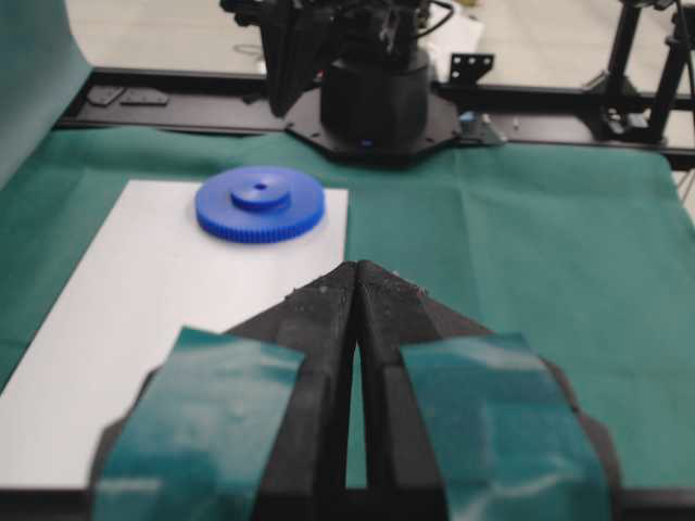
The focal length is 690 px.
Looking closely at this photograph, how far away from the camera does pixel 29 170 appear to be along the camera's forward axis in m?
0.714

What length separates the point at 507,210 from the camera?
668 millimetres

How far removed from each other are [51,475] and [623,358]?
0.385 meters

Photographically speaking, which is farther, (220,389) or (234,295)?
(234,295)

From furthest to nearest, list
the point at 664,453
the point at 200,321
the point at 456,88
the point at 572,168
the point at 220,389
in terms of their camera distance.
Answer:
the point at 456,88, the point at 572,168, the point at 200,321, the point at 664,453, the point at 220,389

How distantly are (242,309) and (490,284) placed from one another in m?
0.201

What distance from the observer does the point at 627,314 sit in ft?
1.757

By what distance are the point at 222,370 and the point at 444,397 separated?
27 millimetres

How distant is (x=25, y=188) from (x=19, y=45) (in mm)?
193

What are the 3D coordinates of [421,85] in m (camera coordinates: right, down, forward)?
(0.094, -0.186, 0.751)

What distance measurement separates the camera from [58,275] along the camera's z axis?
1.840ft

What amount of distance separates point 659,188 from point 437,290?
1.019 feet

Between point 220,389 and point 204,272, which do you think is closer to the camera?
point 220,389

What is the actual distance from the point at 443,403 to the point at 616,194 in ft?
2.242

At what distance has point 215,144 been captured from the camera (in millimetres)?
757

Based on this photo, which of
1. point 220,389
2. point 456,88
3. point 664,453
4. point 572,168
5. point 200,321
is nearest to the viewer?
point 220,389

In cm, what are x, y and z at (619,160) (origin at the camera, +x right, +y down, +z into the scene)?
(30.5, -10.3, 74.0)

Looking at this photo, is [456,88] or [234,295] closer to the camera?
[234,295]

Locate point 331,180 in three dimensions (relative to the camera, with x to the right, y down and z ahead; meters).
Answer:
(-0.004, -0.077, 0.708)

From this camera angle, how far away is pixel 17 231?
613mm

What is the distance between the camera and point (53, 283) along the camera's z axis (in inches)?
21.67

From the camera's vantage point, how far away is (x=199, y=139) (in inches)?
30.11

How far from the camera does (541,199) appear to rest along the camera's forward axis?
69.0 cm
